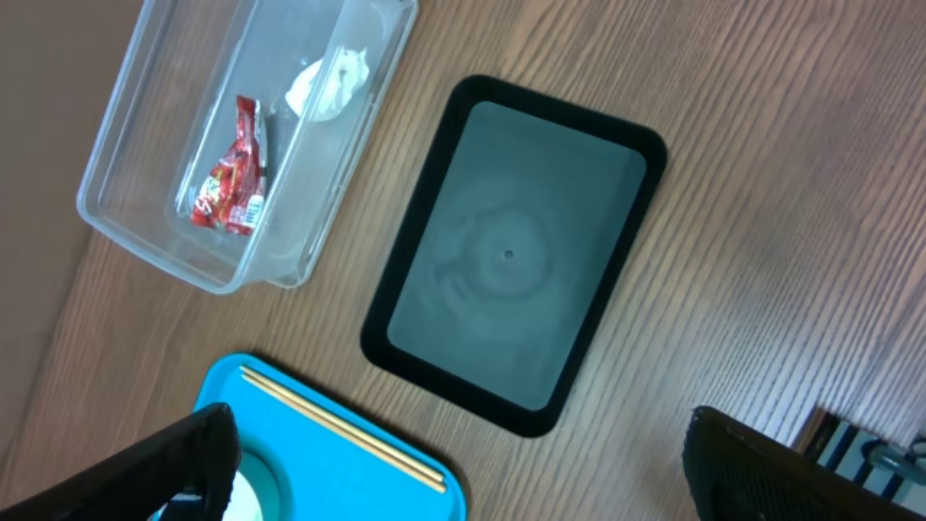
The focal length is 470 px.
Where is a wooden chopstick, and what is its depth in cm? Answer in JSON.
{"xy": [355, 434], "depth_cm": 46.0}
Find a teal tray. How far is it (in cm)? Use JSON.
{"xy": [339, 484], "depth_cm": 47.1}
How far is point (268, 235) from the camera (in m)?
0.390
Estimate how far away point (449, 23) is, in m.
0.443
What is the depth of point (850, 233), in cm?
36.8
